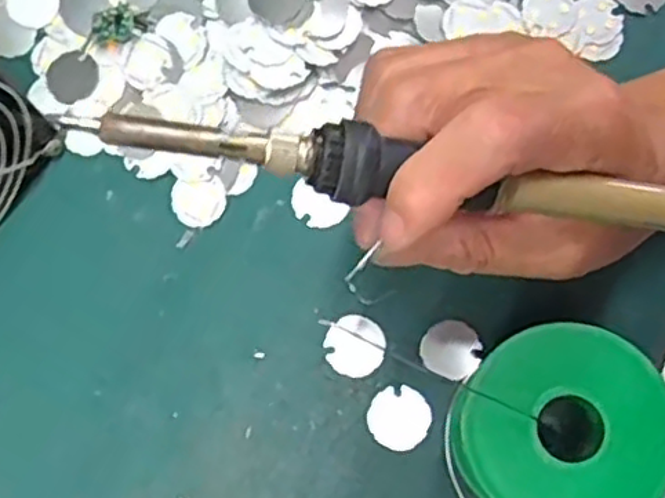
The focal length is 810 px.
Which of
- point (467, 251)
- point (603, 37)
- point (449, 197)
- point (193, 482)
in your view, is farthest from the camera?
point (603, 37)

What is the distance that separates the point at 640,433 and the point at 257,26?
224 mm

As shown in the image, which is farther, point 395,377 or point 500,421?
point 395,377

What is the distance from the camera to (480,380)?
0.272 m

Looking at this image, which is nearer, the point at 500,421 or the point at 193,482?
the point at 500,421

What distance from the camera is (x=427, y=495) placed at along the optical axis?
0.328 meters

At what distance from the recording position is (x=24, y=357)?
1.141 ft

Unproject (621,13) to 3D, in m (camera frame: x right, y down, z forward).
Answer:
(0.134, -0.109, 0.374)

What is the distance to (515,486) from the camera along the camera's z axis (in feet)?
0.862

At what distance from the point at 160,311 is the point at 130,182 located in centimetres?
6.0

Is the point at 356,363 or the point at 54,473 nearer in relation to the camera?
the point at 54,473

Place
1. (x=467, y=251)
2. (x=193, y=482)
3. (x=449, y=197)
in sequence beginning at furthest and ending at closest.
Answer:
(x=193, y=482) → (x=467, y=251) → (x=449, y=197)

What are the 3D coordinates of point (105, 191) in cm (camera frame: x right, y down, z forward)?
(-10.1, -2.6, 36.3)

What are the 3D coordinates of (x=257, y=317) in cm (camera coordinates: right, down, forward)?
(-3.2, 3.0, 34.8)

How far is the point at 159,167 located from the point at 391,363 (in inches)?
5.26

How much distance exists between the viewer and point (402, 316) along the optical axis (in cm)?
34.5

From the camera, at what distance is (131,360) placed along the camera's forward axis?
1.133 ft

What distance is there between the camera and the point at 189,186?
0.357 metres

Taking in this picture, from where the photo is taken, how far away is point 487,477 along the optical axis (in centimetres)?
26.5

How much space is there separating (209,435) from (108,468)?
4.4 centimetres

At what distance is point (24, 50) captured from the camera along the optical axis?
1.247 feet

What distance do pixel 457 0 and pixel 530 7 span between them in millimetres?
35

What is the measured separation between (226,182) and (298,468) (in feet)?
0.414
